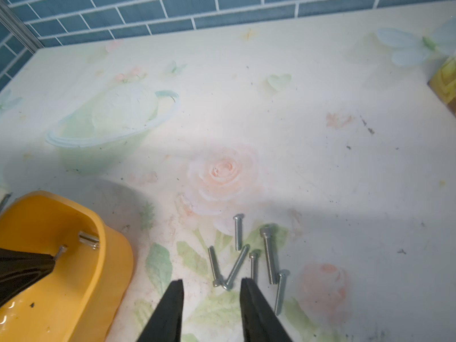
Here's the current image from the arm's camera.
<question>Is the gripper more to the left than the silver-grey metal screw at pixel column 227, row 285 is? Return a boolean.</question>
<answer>True</answer>
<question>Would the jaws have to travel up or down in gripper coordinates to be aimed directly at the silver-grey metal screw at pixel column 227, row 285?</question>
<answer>Down</answer>
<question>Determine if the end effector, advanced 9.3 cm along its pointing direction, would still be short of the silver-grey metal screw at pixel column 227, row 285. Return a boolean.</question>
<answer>False</answer>
